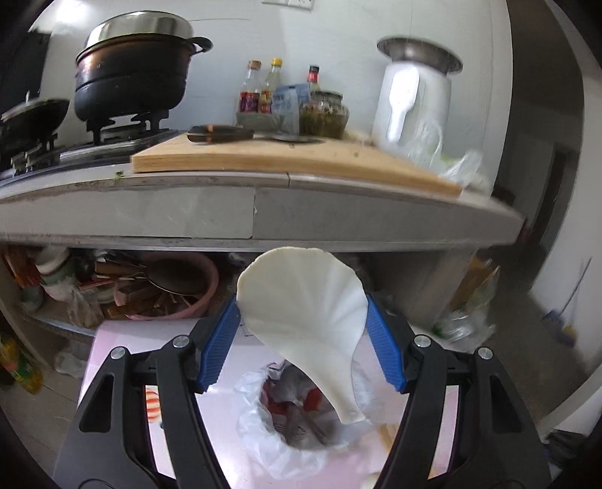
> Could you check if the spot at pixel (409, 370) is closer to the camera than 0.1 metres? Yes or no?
Yes
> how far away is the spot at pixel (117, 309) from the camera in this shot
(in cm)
Looks like 33.9 centimetres.
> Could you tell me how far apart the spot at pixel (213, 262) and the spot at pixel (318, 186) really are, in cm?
They're about 47.8 centimetres apart.
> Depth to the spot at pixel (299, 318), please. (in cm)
That's 11.7 centimetres.
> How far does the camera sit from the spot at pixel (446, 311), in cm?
Looks like 62.4 centimetres.
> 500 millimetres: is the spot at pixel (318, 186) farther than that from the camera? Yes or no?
No
